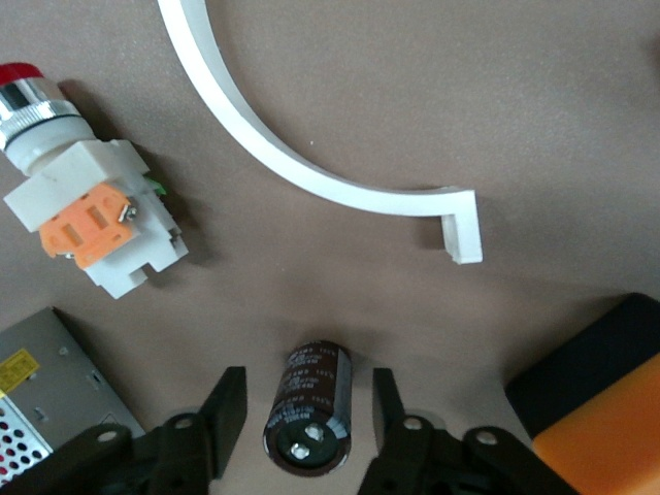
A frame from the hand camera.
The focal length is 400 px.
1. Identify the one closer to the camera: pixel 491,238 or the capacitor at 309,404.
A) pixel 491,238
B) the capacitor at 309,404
B)
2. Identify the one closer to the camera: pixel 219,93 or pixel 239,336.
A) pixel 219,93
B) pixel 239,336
A)
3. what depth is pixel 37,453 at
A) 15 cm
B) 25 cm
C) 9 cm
A)
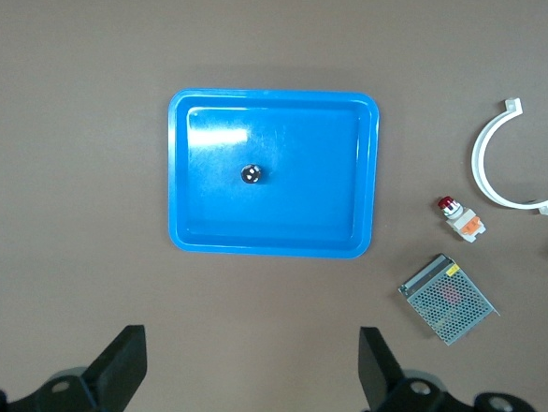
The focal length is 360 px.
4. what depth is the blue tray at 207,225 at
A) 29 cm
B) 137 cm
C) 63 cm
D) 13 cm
C)
